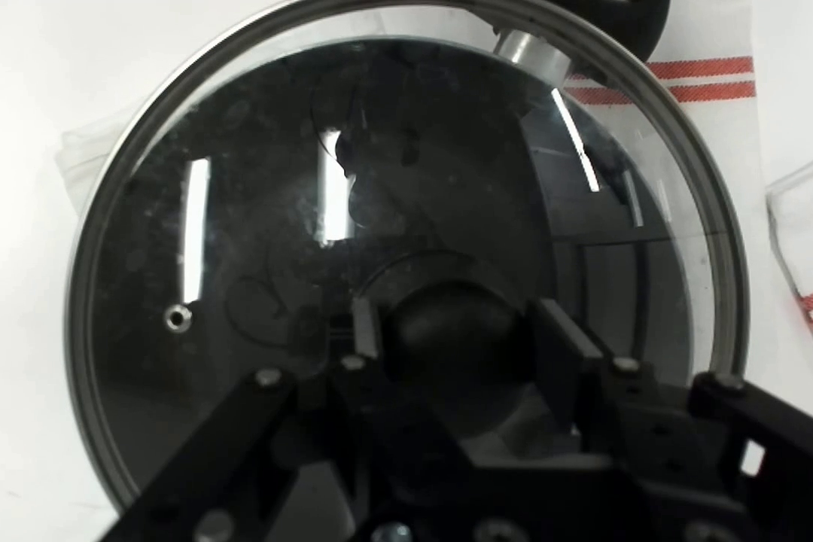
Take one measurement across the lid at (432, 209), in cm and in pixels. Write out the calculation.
Real size ≈ 24.9 cm
Edges: (71, 278), (709, 157)
Size in the image = √((709 − 71)² + (278 − 157)²) = 649 px
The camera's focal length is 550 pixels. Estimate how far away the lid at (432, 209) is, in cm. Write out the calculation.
Depth = focal length × real size ÷ size in the image = 550 × 24.9 ÷ 649 = 21.1 cm
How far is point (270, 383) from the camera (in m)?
0.115
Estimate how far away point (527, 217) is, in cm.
21.9
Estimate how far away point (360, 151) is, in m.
0.213
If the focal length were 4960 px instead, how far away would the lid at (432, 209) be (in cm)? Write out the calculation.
Depth = focal length × real size ÷ size in the image = 4960 × 24.9 ÷ 649 = 190.3 cm
